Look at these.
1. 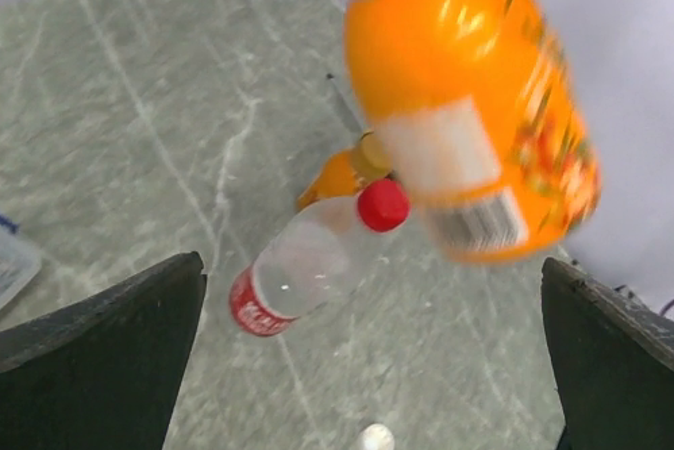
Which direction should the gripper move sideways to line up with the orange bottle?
left
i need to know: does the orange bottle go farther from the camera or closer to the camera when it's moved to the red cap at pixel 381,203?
closer
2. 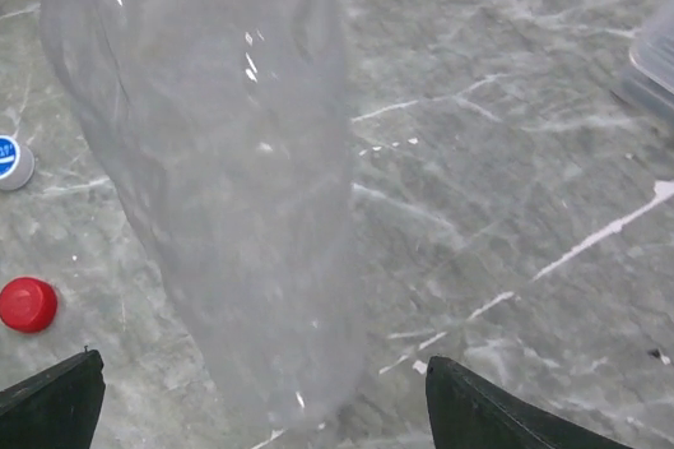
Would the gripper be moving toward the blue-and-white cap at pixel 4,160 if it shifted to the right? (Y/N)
N
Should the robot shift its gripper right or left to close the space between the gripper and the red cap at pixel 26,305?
left
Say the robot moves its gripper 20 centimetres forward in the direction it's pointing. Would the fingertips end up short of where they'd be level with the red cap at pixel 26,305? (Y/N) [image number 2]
N
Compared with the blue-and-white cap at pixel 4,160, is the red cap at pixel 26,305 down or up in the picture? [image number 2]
down
